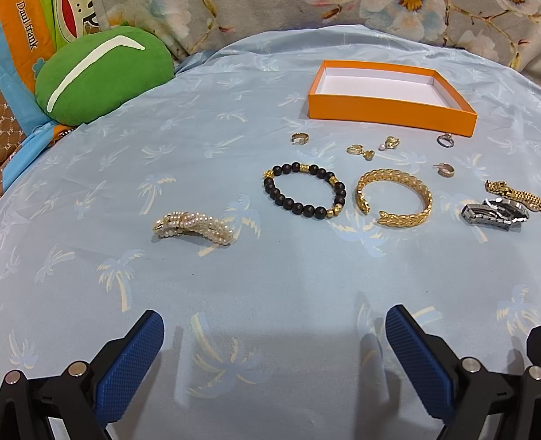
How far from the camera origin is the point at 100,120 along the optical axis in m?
0.46

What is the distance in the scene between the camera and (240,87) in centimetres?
43.9

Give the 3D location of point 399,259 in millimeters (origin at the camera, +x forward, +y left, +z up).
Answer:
(151, -78, -23)

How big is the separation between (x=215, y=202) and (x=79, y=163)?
27.7cm

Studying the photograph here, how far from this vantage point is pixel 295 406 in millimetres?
100

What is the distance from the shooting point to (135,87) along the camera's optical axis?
512 millimetres

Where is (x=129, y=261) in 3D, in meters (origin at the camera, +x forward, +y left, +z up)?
(0.176, 0.102, -0.029)

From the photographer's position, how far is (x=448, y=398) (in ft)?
0.17

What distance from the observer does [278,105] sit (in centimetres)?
35.3

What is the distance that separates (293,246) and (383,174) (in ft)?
0.33

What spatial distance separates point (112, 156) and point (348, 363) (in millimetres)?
354

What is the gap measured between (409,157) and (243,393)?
0.769 feet

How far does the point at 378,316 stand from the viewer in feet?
0.42

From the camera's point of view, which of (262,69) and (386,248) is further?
(262,69)

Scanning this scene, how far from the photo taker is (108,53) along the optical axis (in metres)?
0.47

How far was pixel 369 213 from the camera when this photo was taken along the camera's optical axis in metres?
0.18

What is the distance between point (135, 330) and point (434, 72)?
0.54 metres

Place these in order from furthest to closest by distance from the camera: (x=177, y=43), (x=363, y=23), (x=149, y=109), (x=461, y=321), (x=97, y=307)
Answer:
(x=177, y=43)
(x=363, y=23)
(x=149, y=109)
(x=97, y=307)
(x=461, y=321)

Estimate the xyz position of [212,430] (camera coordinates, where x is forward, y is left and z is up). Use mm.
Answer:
(94, 27, -95)

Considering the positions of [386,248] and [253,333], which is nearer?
[253,333]

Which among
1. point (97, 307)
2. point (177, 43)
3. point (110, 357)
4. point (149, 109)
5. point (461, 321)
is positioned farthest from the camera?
point (177, 43)

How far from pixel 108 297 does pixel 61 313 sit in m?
0.05
